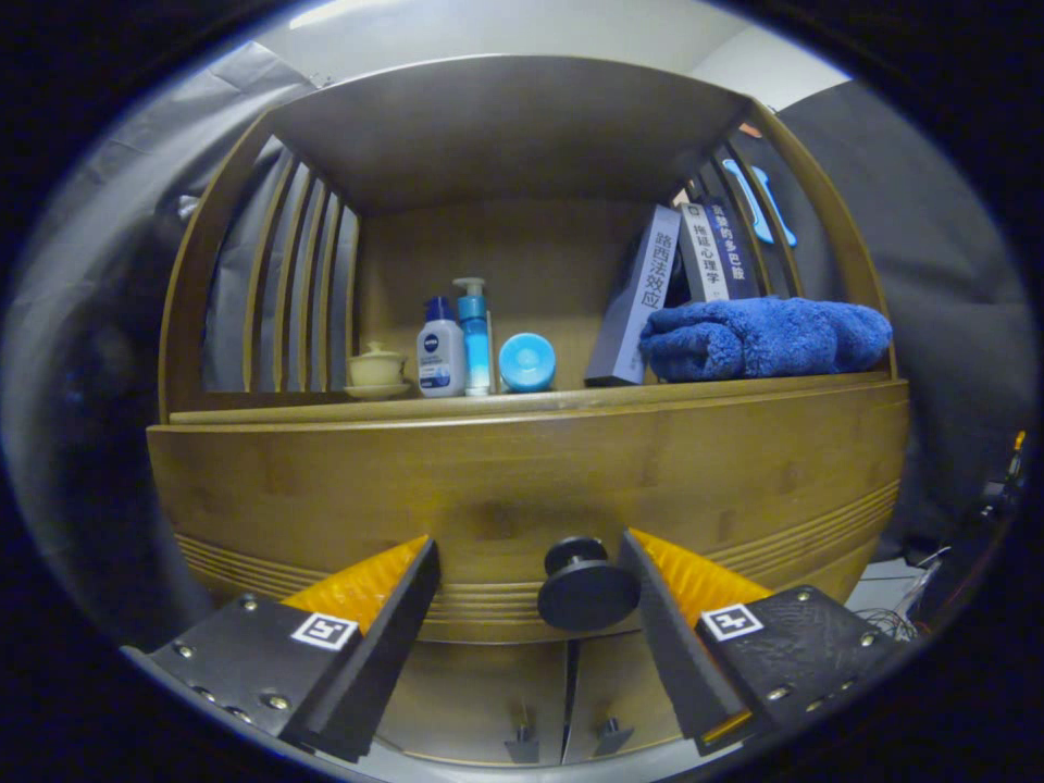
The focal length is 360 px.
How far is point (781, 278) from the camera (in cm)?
28.3
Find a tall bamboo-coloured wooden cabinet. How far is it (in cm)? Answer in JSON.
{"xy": [519, 480], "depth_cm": 13.7}
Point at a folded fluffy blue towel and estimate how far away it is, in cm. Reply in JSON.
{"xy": [763, 339], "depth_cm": 16.1}
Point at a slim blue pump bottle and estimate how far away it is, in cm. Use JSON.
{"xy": [474, 335], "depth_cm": 43.3}
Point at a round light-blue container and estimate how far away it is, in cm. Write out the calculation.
Position in the image: (526, 362)
Endpoints: (499, 363), (556, 363)
Size in pixels = 556 - 499 = 57 px
Actual size ~ 3.0 cm
Distance = focal length * actual size / size in pixels = 360 * 3.0 / 57 = 18.9 cm
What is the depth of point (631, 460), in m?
0.138
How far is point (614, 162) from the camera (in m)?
0.385
